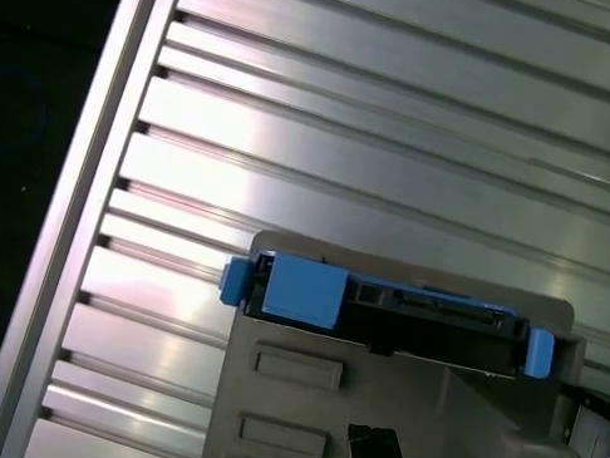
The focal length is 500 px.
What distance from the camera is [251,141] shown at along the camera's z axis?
0.339m

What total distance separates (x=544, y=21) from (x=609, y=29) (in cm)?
4.6

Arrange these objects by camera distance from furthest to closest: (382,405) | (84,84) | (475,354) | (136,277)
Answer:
(84,84)
(136,277)
(382,405)
(475,354)

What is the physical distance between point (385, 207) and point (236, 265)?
0.182m

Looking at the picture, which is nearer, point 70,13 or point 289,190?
point 289,190

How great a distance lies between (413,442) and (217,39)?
298 mm

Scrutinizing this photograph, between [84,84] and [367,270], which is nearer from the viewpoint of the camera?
[367,270]

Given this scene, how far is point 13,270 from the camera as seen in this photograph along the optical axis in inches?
46.67

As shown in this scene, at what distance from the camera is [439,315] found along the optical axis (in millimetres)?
172

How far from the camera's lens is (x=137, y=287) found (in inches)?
13.22

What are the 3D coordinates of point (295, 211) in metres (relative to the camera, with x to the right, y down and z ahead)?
(-0.006, -0.011, 0.334)

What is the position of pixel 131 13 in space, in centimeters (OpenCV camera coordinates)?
(-11.6, -14.5, 34.8)

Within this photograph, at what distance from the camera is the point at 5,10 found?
3.936 feet

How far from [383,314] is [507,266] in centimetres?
18.6

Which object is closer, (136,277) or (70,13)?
(136,277)

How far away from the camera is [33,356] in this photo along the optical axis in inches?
13.25

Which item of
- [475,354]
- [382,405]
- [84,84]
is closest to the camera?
[475,354]

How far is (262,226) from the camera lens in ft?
1.096

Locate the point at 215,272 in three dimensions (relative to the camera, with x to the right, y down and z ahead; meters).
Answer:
(-0.059, 0.029, 0.334)

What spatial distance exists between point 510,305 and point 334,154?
15.4cm

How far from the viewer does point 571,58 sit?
1.088 ft

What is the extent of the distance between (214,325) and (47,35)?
1132 mm

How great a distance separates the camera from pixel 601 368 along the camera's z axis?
316mm
